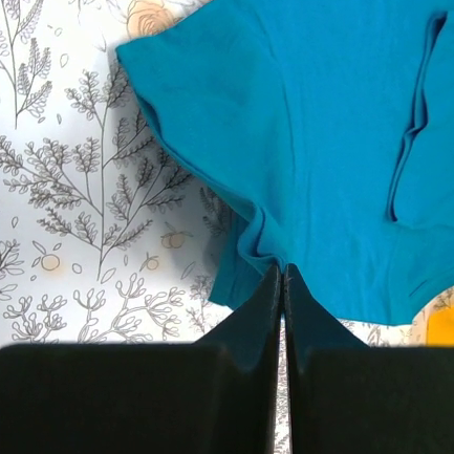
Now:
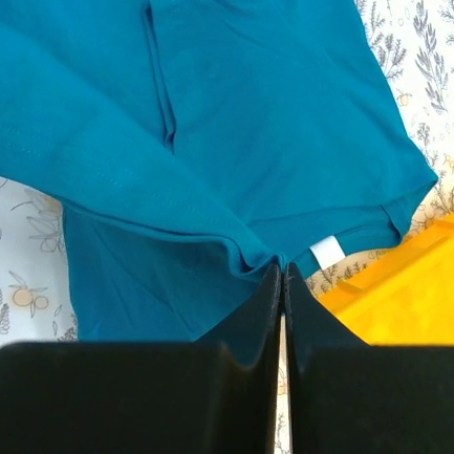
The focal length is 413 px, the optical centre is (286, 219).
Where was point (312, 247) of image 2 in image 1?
out of view
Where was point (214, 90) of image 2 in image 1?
[453, 103]
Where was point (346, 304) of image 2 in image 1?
out of view
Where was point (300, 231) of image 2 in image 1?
out of view
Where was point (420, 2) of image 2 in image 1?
out of view
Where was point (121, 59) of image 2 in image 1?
[403, 53]
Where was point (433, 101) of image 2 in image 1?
out of view
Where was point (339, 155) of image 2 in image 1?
out of view
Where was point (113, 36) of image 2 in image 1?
[405, 31]
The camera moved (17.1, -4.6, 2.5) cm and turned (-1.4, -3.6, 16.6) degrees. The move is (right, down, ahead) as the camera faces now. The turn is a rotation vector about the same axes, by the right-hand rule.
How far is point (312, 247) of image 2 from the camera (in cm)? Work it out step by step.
In image 1: out of view, so can't triangulate
Depth by eye ≈ 34.5 cm
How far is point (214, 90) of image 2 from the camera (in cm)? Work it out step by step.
In image 1: (453, 103)
Lens distortion: small
Corrected for the turn = (453, 103) rotated by (1.4, 3.6, -16.6) degrees = (442, 41)
Shift in x = 442 - 214 = 228 px
Pixels from centre = 442 - 286 = 156 px
Depth = (focal length * move right - pixels from centre * move ahead) / shift = (413 * 17.1 - 156 * 2.5) / 228 = (7062.3 - 390) / 228 = 6672.3 / 228 = 29.3 cm
